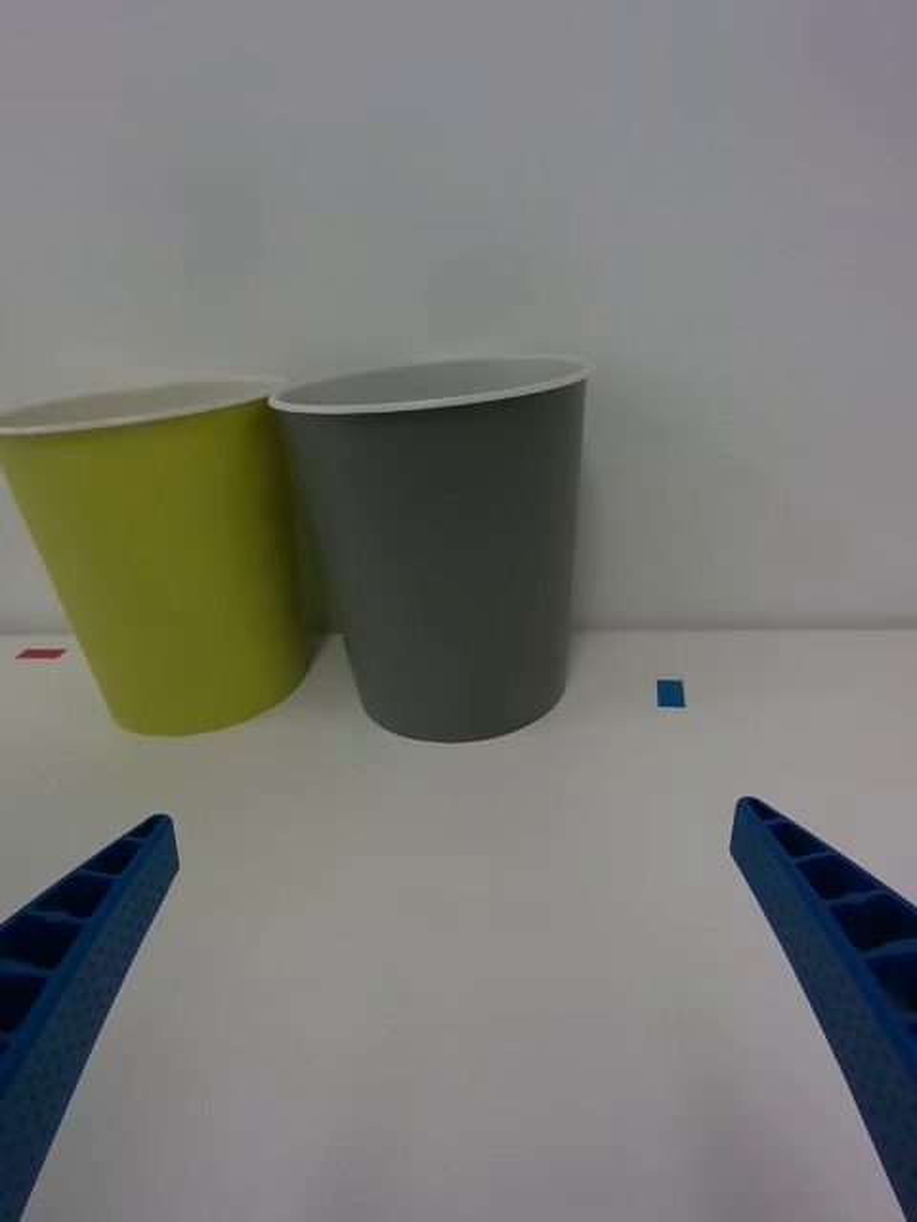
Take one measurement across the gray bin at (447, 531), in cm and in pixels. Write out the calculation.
Real size ≈ 28.1 cm
Opposite edges: (426, 366), (472, 737)
Apparent size = √((472 − 426)² + (737 − 366)²) = 374 px
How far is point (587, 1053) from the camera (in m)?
0.30
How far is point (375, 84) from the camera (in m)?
0.50
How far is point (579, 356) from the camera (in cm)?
56.0
